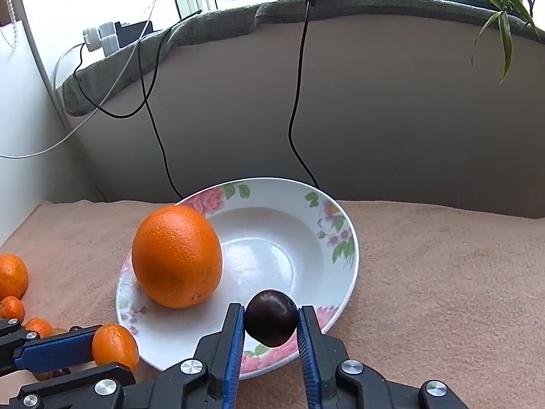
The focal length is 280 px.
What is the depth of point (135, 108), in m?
0.383
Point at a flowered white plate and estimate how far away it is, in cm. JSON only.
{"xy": [287, 239], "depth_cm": 22.2}
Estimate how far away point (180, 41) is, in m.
0.285
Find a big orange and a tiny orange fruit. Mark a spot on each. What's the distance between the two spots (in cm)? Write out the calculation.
Big orange: at (175, 253), depth: about 16.6 cm
Tiny orange fruit: at (114, 344), depth: about 11.1 cm
Offset across the image: about 4.3 cm
Depth offset = 16.6 - 11.1 = 5.5 cm
Total distance = sqrt(offset across the image^2 + depth offset^2) = sqrt(4.3^2 + 5.5^2) = 7.0 cm
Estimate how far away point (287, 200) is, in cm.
23.2
